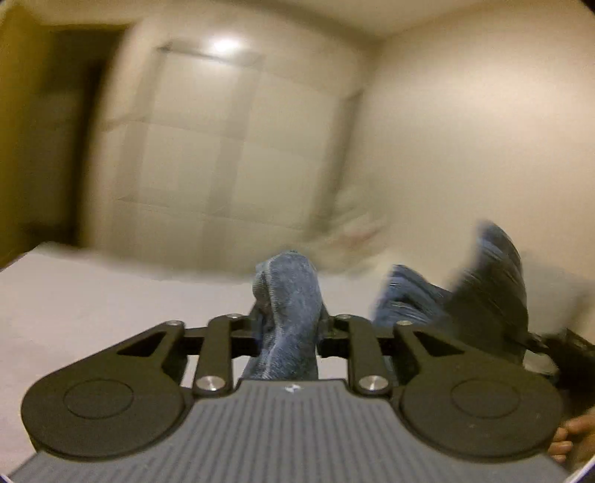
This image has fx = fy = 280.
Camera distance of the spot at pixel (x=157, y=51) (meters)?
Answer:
It's about 1.78 metres away.
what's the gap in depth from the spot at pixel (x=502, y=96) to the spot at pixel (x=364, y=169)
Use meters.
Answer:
Roughly 1.11 metres.
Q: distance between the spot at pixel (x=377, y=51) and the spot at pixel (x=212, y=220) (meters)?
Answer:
Close to 2.36 metres.
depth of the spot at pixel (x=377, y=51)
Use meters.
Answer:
Somewhere near 2.28 metres.
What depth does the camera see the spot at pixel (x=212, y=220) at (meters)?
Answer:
It's roughly 2.30 metres from the lens.
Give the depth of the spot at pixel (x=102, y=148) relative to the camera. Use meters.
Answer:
Looks like 1.90 metres.
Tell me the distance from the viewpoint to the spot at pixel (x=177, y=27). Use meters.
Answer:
That's 1.77 metres.
